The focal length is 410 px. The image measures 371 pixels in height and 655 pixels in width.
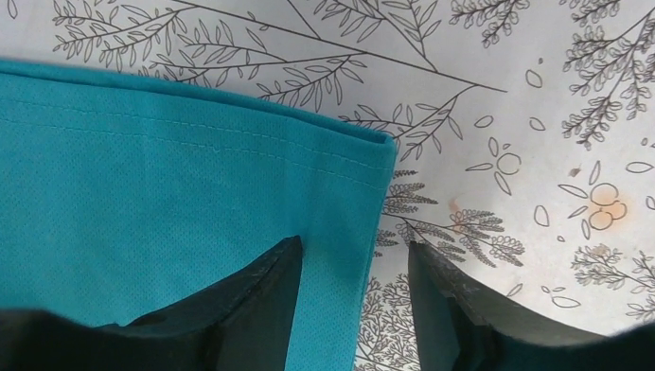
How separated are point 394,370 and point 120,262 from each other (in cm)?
12.2

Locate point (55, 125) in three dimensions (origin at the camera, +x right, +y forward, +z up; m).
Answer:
(-0.100, 0.157, 0.022)

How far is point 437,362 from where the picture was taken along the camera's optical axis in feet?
0.303

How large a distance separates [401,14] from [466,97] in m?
0.034

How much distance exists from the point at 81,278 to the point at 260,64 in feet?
0.387

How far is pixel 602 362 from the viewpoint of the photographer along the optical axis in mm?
35

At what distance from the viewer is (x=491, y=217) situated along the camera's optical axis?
5.72 inches

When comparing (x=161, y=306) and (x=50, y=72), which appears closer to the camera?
(x=50, y=72)

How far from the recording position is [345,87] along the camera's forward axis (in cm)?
14.0

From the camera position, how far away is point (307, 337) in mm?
167

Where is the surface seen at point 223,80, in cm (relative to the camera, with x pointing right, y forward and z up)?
(-3.5, 14.5, 3.6)

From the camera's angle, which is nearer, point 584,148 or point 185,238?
point 584,148

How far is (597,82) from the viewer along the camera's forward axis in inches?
5.04

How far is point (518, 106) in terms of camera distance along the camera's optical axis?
0.134m

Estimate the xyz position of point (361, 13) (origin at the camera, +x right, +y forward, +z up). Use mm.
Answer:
(11, 133, 55)

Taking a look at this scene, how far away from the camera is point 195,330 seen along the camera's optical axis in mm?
68

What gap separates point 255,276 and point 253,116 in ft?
0.201

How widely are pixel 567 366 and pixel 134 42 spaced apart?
0.154m

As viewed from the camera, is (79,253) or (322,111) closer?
(322,111)

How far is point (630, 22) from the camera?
122 millimetres

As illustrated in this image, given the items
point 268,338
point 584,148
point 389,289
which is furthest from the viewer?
point 389,289

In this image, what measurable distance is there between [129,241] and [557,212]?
0.543 ft

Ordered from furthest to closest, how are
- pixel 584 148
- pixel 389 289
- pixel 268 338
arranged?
pixel 389 289 > pixel 584 148 > pixel 268 338
